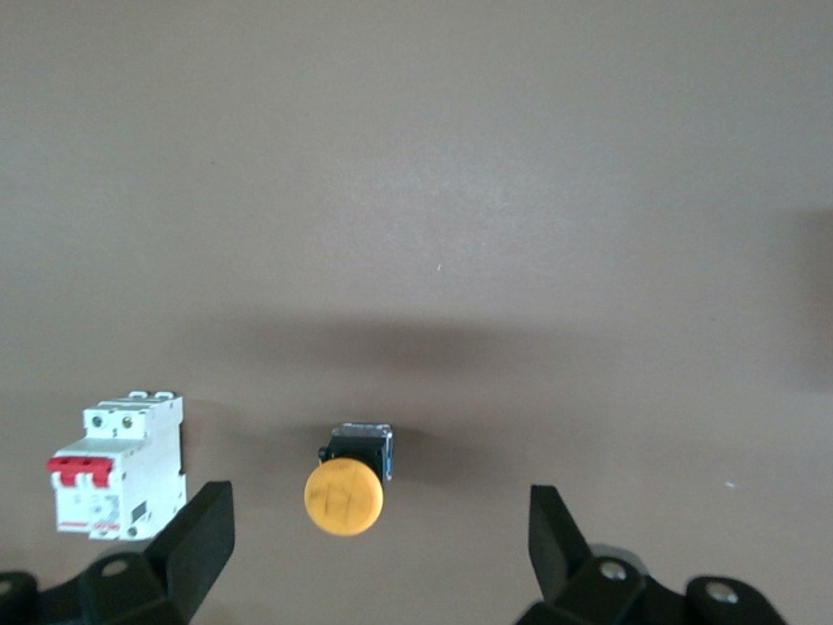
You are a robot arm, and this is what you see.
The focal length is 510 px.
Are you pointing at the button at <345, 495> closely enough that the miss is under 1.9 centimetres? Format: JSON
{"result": false}
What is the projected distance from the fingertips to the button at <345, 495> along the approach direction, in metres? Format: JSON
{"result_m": 0.079}
